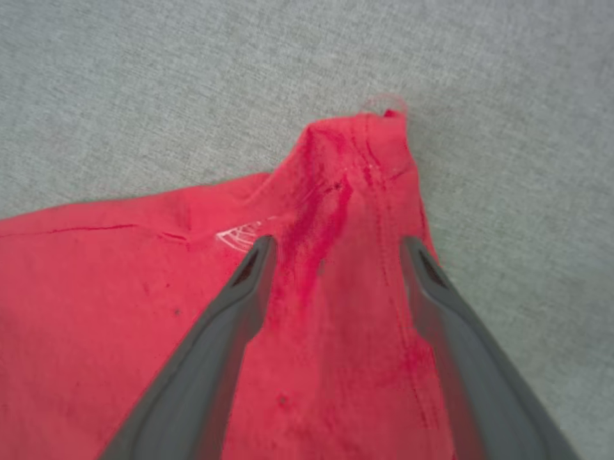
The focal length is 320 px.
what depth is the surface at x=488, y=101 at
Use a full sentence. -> The surface at x=488, y=101 is at a depth of 0.119m.
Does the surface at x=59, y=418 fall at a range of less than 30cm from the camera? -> yes
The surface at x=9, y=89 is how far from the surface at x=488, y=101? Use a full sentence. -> The Euclidean distance from the surface at x=488, y=101 to the surface at x=9, y=89 measures 0.213m.
